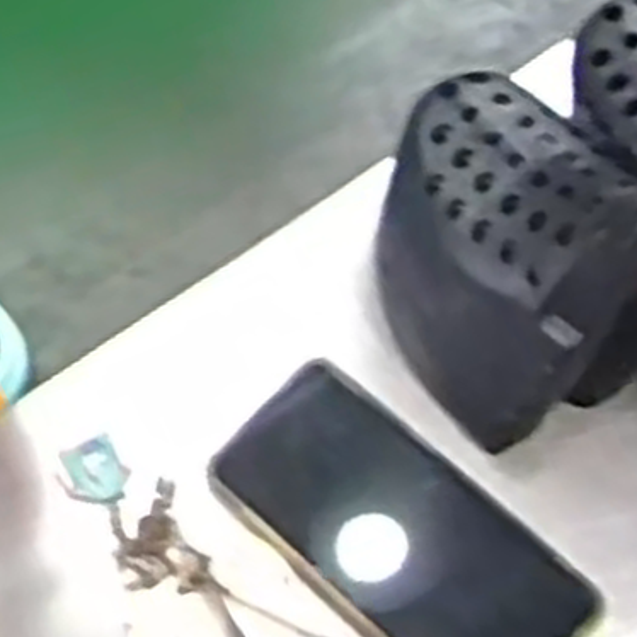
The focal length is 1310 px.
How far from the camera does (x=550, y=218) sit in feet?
1.631

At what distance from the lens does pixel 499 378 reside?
1.730ft

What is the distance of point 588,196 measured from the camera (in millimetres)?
496

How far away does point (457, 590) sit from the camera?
525mm

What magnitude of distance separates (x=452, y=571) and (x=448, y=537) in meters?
0.014

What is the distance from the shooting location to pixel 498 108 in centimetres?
53.7

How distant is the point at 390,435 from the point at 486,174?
0.115 m

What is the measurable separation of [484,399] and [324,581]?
9.9cm

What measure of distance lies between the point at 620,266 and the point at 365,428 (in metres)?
0.129

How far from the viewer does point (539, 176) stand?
1.673ft

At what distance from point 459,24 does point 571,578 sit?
0.952ft

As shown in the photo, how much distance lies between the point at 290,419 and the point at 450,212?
110 mm

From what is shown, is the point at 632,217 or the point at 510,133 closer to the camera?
the point at 632,217

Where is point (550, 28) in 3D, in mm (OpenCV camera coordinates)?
(116, -145, 682)

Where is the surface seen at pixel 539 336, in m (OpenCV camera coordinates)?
(0.082, 0.007, 0.499)

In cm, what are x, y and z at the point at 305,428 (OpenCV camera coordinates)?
(-0.5, 4.6, 55.2)

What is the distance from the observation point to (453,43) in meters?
0.666

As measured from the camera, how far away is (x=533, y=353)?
0.506 m

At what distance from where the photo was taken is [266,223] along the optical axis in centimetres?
62.0
